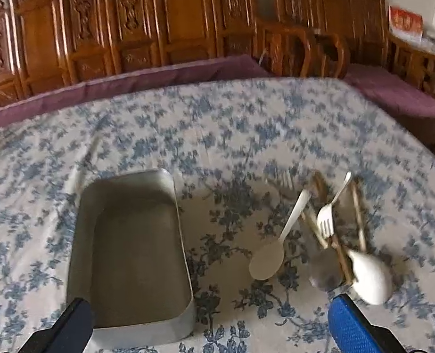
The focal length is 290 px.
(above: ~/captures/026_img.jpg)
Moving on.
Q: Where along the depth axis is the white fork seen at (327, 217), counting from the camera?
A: 0.349 metres
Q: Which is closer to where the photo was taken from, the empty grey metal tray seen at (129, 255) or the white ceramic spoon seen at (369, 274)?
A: the white ceramic spoon
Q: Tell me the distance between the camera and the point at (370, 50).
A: 1.402 metres
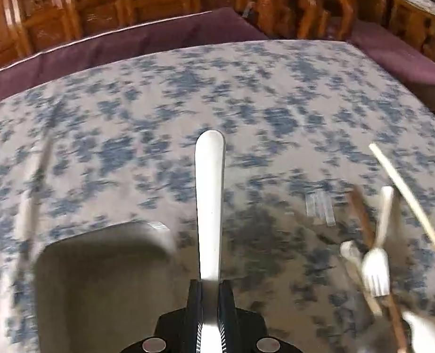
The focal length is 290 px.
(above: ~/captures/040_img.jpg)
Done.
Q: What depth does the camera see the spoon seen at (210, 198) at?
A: 0.127 metres
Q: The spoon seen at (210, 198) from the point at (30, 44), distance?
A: 1.239 metres
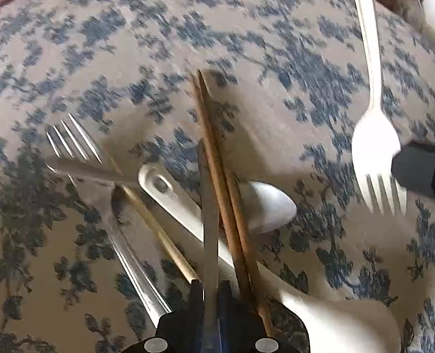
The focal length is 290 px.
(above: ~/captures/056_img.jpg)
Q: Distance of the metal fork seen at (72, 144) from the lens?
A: 0.178 metres
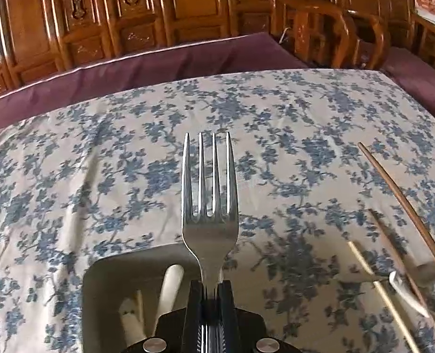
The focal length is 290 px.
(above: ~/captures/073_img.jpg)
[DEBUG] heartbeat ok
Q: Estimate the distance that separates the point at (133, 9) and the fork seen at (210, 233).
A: 1.170 metres
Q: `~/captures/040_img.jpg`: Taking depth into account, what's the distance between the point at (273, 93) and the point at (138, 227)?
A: 0.326 metres
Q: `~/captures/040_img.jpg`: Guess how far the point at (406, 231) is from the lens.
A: 0.288 metres
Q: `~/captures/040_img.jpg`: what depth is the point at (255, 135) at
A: 0.383 metres
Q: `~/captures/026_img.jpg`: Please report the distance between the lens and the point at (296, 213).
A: 0.359 metres
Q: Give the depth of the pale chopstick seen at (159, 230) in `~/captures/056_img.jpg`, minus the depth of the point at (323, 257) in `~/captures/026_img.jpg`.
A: -0.172 metres
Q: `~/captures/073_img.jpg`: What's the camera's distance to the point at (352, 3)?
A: 1.108 metres
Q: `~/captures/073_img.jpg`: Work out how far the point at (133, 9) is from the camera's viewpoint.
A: 1.005 metres
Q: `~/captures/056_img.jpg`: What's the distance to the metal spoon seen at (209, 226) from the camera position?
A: 0.142 metres
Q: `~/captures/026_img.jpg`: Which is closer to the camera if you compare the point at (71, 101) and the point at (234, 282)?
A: the point at (234, 282)
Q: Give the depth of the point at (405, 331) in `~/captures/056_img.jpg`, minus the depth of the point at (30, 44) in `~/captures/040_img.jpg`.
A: -0.804 metres
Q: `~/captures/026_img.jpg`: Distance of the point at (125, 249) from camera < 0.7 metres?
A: yes
